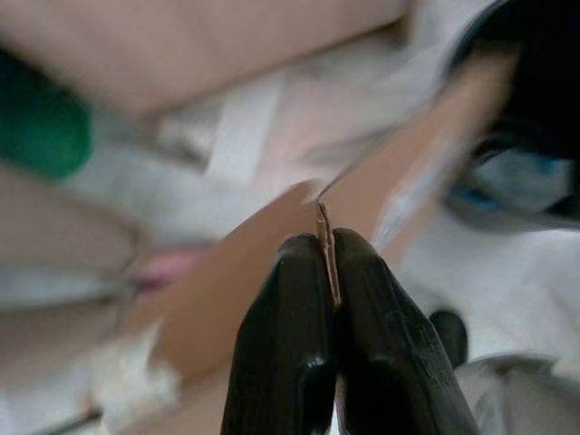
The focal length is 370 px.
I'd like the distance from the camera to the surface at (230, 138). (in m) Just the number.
0.792
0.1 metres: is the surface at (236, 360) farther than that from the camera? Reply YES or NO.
NO
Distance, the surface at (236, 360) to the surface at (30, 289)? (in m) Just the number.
0.851
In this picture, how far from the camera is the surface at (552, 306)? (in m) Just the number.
0.603
